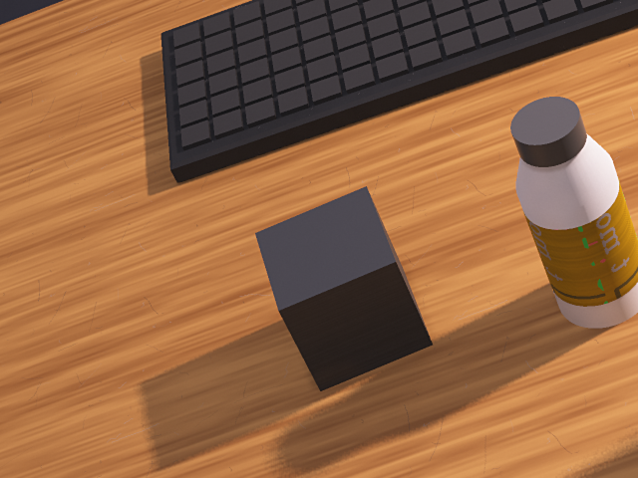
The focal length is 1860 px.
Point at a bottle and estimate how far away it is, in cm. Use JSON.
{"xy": [576, 214], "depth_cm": 79.3}
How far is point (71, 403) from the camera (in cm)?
92.4
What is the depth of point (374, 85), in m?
1.000
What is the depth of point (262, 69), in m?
1.040
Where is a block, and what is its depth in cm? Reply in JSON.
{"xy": [342, 289], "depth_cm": 83.5}
